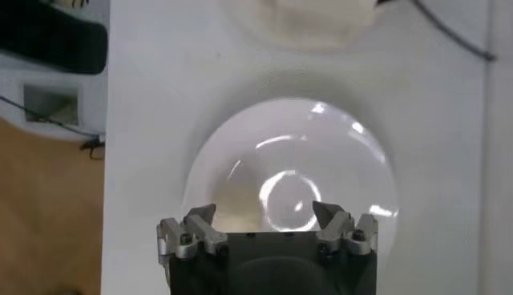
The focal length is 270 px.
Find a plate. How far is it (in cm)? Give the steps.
Pixel: (291, 155)
Edges: (201, 149), (395, 195)
Size in the image = √((395 − 201)² + (195 − 149)²) = 199 px
Actual size ≈ 29.7 cm
Distance = focal length × actual size ÷ size in the image = 270 × 29.7 ÷ 199 = 40.3 cm
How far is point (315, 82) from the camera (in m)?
0.41
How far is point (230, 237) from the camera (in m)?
0.17
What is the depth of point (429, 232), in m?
0.42
